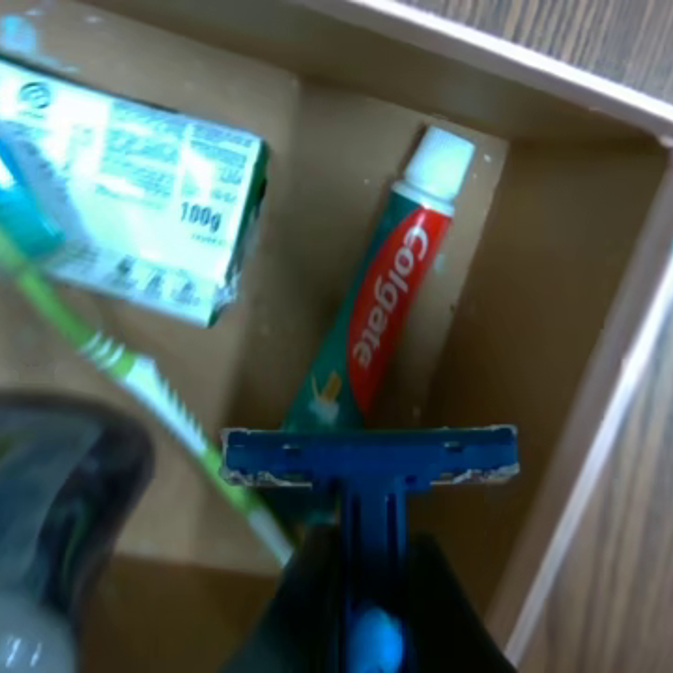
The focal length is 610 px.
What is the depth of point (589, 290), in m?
0.135
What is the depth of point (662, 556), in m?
0.271
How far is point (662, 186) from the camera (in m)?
0.116
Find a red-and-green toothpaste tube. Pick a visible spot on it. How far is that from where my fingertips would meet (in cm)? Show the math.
Where the fingertips would meet: at (363, 554), depth ≈ 9.5 cm
Red-and-green toothpaste tube: at (341, 386), depth ≈ 19.5 cm
Ahead = object depth - fingertip depth = 19.5 - 9.5 = 10.0 cm
Right of the fingertips ≈ -0.8 cm
Down from the fingertips ≈ -1.9 cm
Distance = √(ahead² + right² + down²) = √(10.0² + (-0.8)² + (-1.9)²) = 10.2 cm
